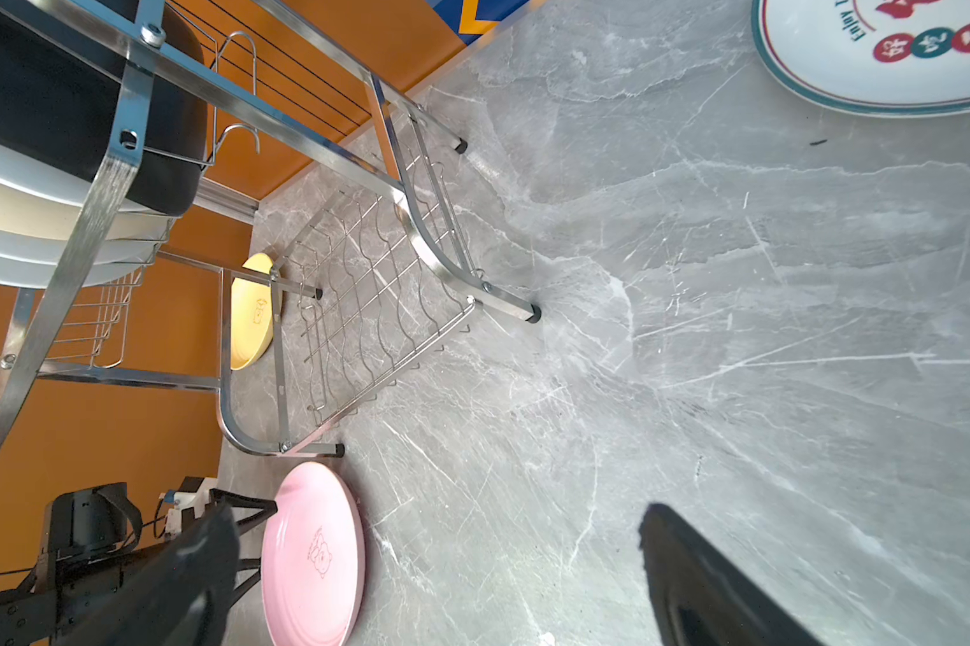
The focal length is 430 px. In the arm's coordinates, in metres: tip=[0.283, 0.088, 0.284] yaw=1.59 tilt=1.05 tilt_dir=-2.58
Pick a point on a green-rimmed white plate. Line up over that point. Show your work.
Green-rimmed white plate: pixel (932, 11)
Going straight down, the gripper lands at: (711, 478)
Offset right in the picture ~ 0.174 m
Offset up in the picture ~ 0.250 m
Picture right, in the arm's axes = (cos(yaw), sin(yaw)) = (cos(1.59), sin(1.59)) = (-0.019, 1.000)
Picture up, in the arm's axes = (-sin(yaw), cos(yaw)) = (-1.000, -0.019)
Move = offset right * picture right + offset up * picture up = 0.174 * (-0.019, 1.000) + 0.250 * (-1.000, -0.019) = (-0.253, 0.169) m
Goal = tip + move = (0.283, 0.088) + (-0.253, 0.169) = (0.030, 0.257) m
Distance to move = sqrt((-0.253)**2 + 0.169**2) = 0.304 m
Lined up already (within 0.02 m)? 0.304 >= 0.02, so no
